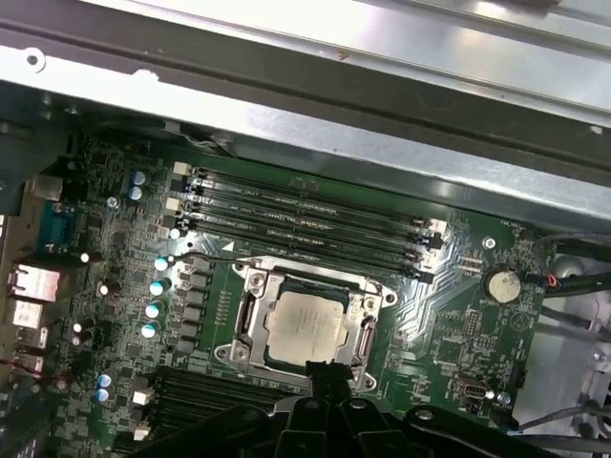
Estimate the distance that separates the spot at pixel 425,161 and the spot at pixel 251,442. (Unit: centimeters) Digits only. 9
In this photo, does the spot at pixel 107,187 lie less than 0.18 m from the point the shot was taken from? Nope
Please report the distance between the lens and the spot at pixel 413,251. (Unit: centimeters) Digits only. 23
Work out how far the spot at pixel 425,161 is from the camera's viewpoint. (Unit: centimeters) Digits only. 8
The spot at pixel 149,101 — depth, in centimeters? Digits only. 8
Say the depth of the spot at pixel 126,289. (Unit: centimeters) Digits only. 23
